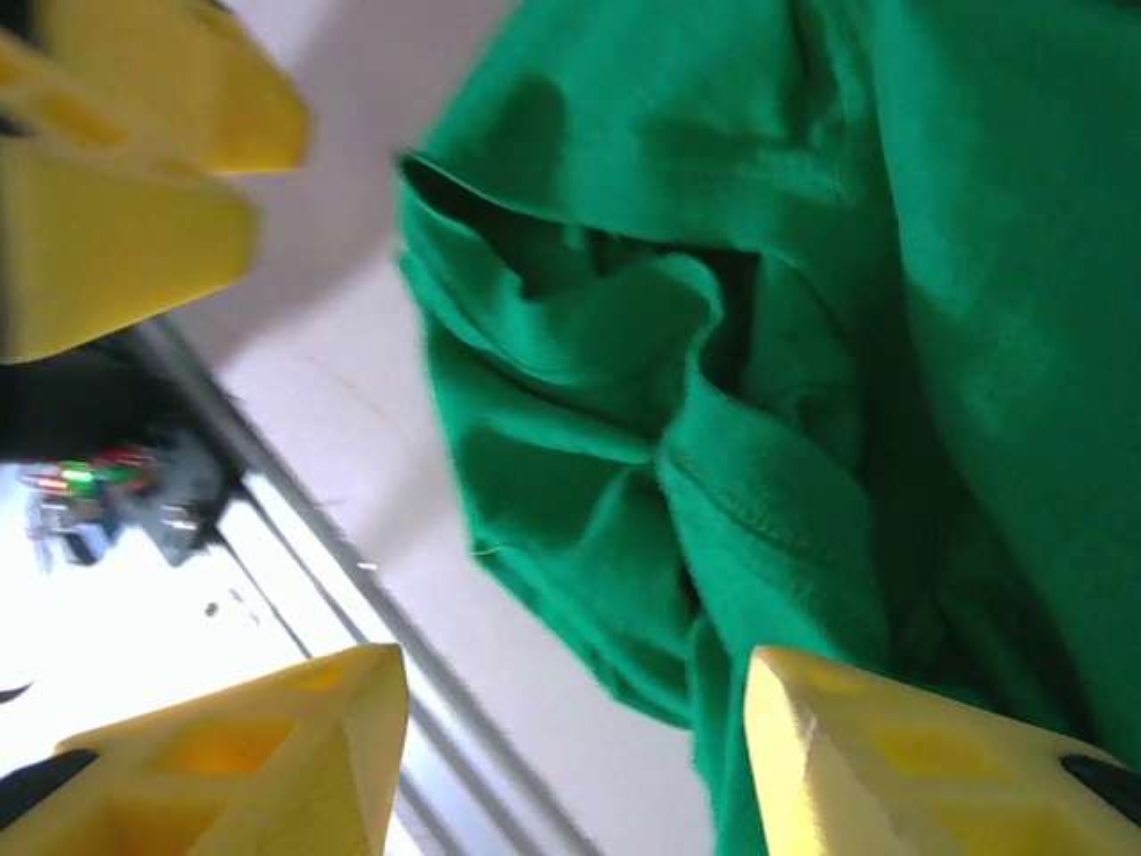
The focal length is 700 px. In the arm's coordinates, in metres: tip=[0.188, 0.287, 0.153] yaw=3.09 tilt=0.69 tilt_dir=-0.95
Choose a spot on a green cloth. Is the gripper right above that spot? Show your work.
Green cloth: pixel (774, 275)
Going straight down, the gripper lands at: (708, 601)
Error right in the image ≈ 0.013 m
Error up in the image ≈ 0.071 m
Image right, in the arm's axes = (cos(yaw), sin(yaw)) = (cos(3.09), sin(3.09)) = (-0.999, 0.052)
Image up, in the arm's axes = (-sin(yaw), cos(yaw)) = (-0.052, -0.999)
Move = error right × image right + error up × image up = 0.013 × (-0.999, 0.052) + 0.071 × (-0.052, -0.999) = (-0.017, -0.070) m
Goal = tip + move = (0.188, 0.287) + (-0.017, -0.070) = (0.171, 0.217) m
Distance to move = √((-0.017)² + (-0.070)²) = 0.072 m
Lined up (within 0.02 m)? 0.072 ≥ 0.02, so no
